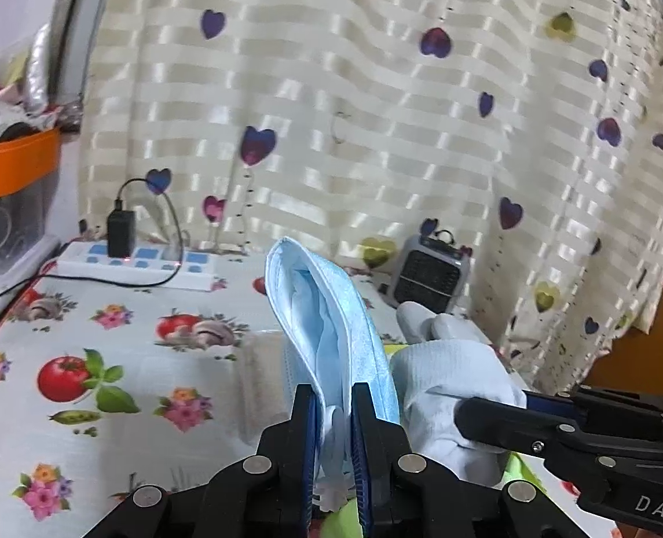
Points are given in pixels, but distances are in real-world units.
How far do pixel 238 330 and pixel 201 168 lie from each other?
0.28 meters

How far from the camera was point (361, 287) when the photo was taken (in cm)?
65.9

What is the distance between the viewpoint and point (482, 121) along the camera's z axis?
589 millimetres

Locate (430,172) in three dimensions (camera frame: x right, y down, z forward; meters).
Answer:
(0.182, -0.181, 0.630)

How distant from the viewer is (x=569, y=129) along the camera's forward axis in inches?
20.74

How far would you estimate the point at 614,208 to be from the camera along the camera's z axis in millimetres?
722

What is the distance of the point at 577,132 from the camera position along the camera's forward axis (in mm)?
518

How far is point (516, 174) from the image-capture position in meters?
0.63

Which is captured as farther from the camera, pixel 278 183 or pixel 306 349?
pixel 278 183

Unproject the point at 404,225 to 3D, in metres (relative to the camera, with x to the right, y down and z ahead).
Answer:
(0.141, -0.086, 0.680)

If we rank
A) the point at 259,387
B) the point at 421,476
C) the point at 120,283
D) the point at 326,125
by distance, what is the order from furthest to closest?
the point at 326,125, the point at 120,283, the point at 259,387, the point at 421,476

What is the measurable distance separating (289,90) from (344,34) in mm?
125

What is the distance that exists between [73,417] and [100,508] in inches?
3.99

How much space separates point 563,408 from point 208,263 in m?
0.50

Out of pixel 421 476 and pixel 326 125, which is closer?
pixel 421 476

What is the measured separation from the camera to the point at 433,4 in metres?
0.50

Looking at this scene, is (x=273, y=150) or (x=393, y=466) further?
(x=273, y=150)

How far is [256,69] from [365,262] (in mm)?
415

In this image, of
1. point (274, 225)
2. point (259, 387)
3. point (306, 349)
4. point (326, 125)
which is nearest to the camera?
point (306, 349)

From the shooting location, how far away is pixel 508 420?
120 mm

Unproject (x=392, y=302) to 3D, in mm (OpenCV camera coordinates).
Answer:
(105, 58, 611)

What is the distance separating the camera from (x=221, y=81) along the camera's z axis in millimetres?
485

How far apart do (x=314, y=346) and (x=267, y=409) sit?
0.651 ft
